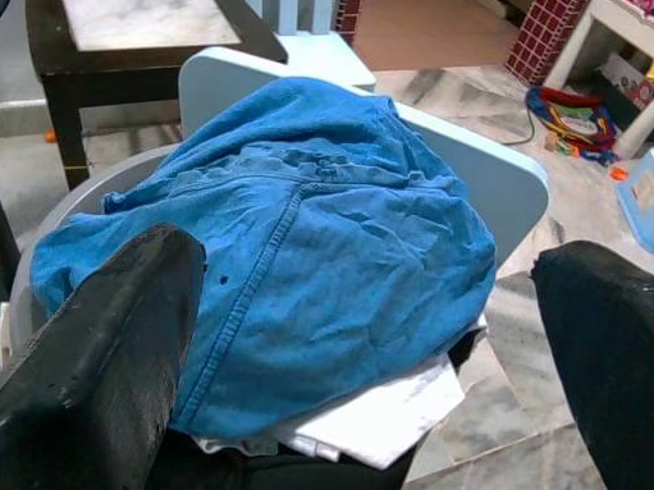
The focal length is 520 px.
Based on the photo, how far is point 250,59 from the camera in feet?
1.672

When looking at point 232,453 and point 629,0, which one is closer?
point 232,453

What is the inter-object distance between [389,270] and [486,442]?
2.699 feet

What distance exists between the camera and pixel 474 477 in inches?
37.45

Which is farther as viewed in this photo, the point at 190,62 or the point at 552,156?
the point at 552,156

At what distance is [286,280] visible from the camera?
0.302 metres

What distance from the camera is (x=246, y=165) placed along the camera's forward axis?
0.330 meters

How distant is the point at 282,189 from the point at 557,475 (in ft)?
3.097

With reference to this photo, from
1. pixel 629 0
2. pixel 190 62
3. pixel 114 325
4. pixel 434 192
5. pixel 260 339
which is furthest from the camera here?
pixel 629 0

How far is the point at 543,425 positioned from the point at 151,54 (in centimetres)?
102.2

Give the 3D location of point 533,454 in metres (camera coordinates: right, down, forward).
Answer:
(0.400, 0.408, 1.008)

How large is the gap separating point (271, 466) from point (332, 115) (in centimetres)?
23.1

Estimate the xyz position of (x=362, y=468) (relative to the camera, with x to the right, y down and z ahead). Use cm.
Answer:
(2.0, 12.6, 29.2)

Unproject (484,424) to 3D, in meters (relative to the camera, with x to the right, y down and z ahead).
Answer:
(0.312, 0.357, 1.032)

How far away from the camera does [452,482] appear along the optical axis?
3.072 ft

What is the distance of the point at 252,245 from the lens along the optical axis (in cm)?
30.2

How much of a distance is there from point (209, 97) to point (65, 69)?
41.4cm

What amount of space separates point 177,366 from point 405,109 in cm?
43.6

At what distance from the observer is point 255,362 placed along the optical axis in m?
0.280

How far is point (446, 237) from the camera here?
0.345 meters

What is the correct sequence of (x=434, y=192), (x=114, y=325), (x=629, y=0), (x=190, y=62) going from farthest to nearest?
(x=629, y=0) → (x=190, y=62) → (x=434, y=192) → (x=114, y=325)

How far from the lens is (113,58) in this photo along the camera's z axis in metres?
0.851
